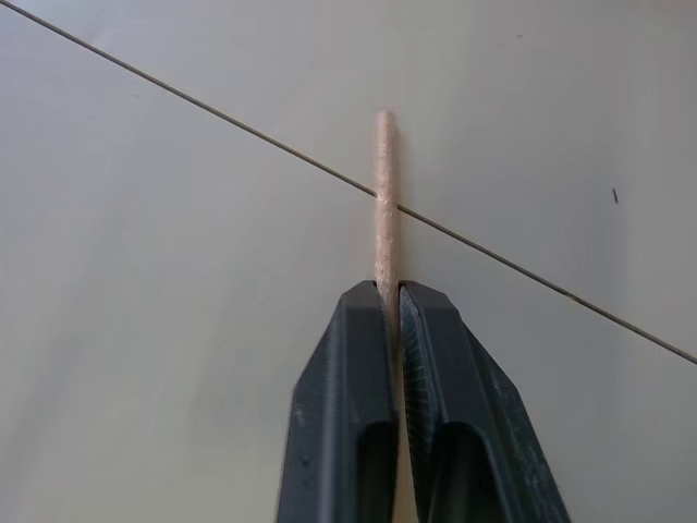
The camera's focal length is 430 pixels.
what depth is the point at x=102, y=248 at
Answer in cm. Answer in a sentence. The point at x=102, y=248 sits 11.2 cm from the camera.
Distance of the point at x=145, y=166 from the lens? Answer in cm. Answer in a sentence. The camera is separated from the point at x=145, y=166 by 12.1 cm.
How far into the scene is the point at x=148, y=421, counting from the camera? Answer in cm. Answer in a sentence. The range from the camera to the point at x=148, y=421 is 10.0 cm.
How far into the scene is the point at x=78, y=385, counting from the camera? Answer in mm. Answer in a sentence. Relative to the camera, the point at x=78, y=385 sits at a depth of 102 mm.
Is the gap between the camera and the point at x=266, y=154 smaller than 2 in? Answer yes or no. no
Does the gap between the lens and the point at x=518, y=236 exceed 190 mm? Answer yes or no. no
